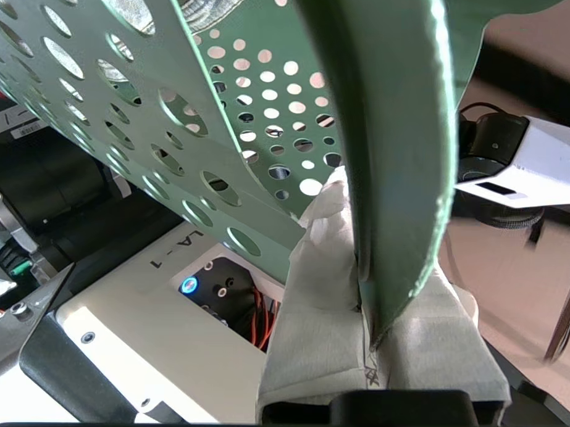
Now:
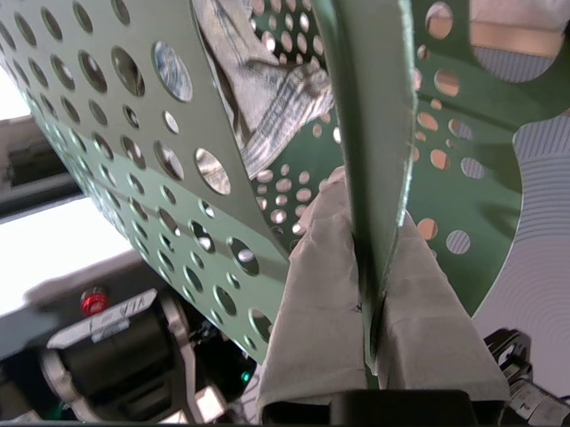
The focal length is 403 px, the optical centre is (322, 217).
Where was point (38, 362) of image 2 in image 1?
out of view
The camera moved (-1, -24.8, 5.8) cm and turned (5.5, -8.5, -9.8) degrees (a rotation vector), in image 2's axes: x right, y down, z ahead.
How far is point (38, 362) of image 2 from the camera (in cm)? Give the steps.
Match in image 1: out of view, so can't triangulate
Depth: about 47.2 cm
